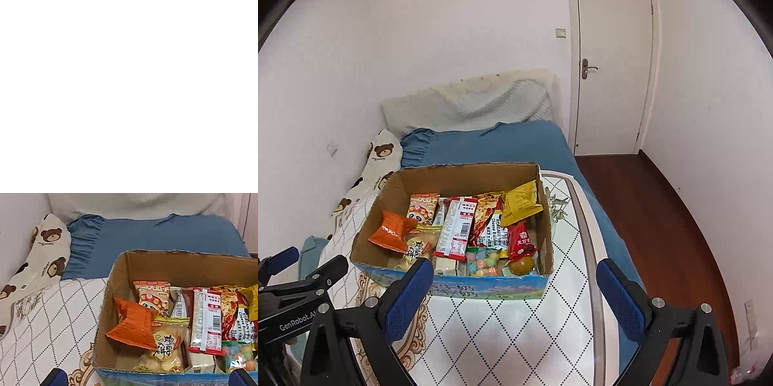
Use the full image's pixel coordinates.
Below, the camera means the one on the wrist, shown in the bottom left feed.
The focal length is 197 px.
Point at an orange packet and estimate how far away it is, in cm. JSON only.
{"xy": [133, 323], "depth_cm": 29.7}
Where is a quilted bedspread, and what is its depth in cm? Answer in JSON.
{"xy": [33, 351], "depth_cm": 38.9}
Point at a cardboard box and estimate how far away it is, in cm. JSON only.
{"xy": [205, 319], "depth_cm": 34.7}
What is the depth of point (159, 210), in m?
1.47
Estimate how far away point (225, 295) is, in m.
0.39
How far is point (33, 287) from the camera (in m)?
1.01
